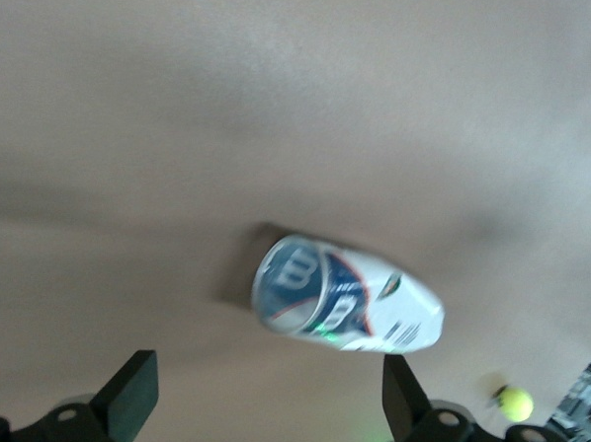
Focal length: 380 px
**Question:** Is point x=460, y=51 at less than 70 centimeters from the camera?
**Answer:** yes

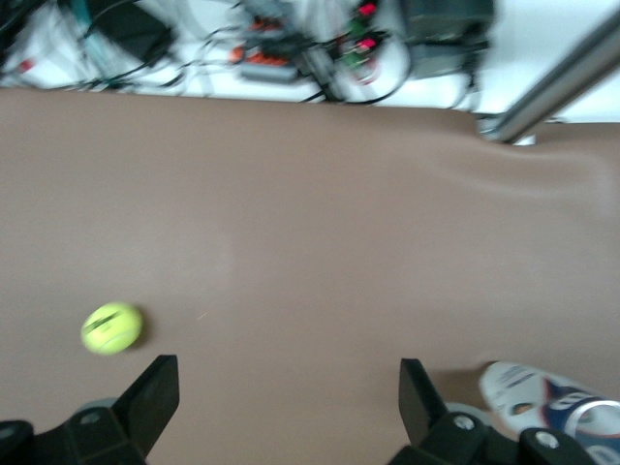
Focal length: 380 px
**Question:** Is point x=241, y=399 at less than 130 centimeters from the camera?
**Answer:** yes

